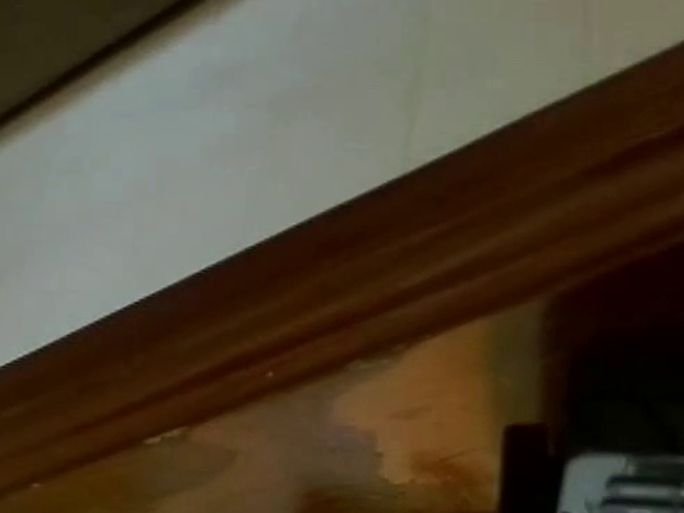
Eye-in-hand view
> What is the distance between the camera and the point at (116,57) in centimeters? Tell me briefly.
Somewhere near 68.9 centimeters.
> How far back from the lens is the point at (362,57) in centimeters? Tell me briefly.
Maybe 50.2 centimeters.
> Estimate the real-world distance between the point at (142,351) and the point at (362,57). I need it in centimeters. Tell me briefly.
About 26.7 centimeters, straight-line.
> Not the pixel distance, the real one: how far is the point at (350,342) from the point at (116,57) in centimeters? Tell me briefly.
About 49.8 centimeters.
> Which one is less deep in the scene, the point at (368,205) or the point at (142,351)? Tell me briefly.
The point at (368,205) is closer to the camera.
> Say how far the point at (244,329) is from the point at (368,205). I need it in centimeters. Tell me briefly.
approx 4.4 centimeters
> Is the point at (652,310) further back in the scene than the point at (244,329)? (Y/N)
N
> Camera distance of the point at (350,342) in centimeters? Tell me briefly.
About 23.1 centimeters from the camera.
